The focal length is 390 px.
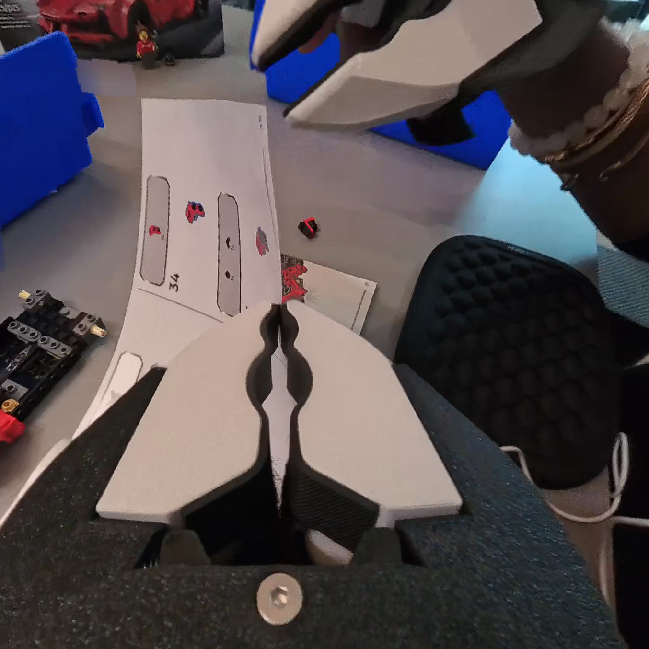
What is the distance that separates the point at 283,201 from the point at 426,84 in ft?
0.762

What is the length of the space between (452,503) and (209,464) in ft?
0.140

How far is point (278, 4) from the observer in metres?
0.108

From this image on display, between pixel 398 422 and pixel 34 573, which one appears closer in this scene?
pixel 34 573

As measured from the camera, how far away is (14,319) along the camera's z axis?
0.220 metres

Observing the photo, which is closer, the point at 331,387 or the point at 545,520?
the point at 545,520

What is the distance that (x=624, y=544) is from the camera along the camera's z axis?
206 mm

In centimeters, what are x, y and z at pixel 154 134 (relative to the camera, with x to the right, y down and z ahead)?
(-8.3, -9.0, 17.7)

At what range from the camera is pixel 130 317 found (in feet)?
0.751

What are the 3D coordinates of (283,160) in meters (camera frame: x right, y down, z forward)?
(-0.044, -0.162, 0.384)

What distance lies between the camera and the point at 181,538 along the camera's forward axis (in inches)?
2.24

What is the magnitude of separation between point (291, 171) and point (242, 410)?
33.6cm

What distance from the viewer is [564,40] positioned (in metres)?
0.145

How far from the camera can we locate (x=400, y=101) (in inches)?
4.95

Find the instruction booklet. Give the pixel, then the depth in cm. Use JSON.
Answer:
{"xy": [204, 189], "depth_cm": 17.8}

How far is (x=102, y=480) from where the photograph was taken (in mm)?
64

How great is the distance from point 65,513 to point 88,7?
58.3 centimetres
